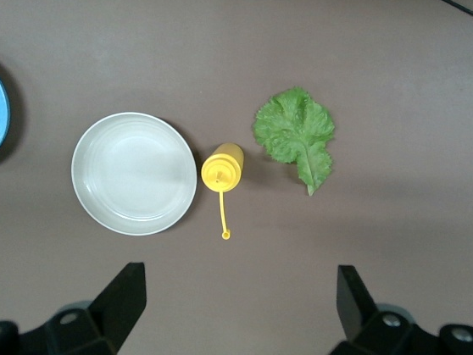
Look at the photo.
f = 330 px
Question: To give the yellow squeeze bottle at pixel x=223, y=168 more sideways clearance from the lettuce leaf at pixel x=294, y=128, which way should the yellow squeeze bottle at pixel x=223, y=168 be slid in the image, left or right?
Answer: left

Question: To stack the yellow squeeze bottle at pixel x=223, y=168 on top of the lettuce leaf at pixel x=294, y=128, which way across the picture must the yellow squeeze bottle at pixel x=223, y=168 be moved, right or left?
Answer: right

